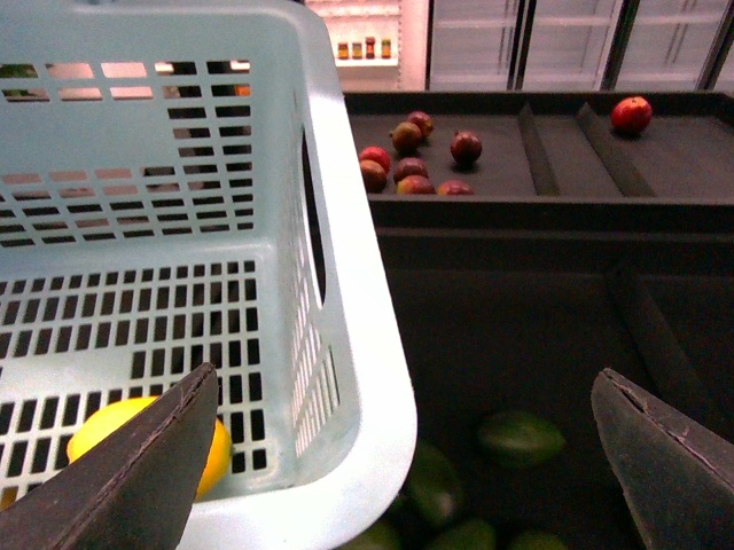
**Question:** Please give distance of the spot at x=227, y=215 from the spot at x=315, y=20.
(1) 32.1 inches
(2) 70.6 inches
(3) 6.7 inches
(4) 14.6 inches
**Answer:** 3

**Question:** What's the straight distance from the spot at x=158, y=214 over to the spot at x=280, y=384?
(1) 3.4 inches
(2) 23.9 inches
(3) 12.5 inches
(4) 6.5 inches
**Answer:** 4

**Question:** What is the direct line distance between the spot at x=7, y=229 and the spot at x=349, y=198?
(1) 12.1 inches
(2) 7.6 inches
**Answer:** 1

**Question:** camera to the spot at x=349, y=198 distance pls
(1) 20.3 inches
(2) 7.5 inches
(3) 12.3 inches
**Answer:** 2

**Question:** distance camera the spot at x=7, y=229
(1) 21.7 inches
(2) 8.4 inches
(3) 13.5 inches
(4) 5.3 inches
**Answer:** 3

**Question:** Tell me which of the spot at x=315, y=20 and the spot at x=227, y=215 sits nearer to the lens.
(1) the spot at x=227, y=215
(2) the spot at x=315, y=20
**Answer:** 2

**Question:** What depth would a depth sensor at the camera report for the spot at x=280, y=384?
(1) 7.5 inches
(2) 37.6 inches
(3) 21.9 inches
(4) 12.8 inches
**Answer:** 4

